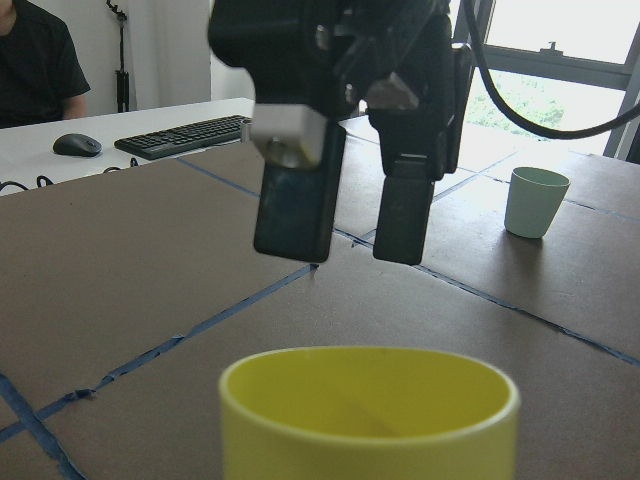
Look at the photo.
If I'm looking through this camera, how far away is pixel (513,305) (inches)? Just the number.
19.6
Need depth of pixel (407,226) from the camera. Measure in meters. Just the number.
0.247
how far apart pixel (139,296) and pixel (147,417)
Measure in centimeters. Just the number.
15.4
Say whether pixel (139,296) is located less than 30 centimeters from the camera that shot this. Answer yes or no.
No
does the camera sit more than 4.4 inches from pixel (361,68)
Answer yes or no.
Yes
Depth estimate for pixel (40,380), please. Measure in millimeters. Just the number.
351
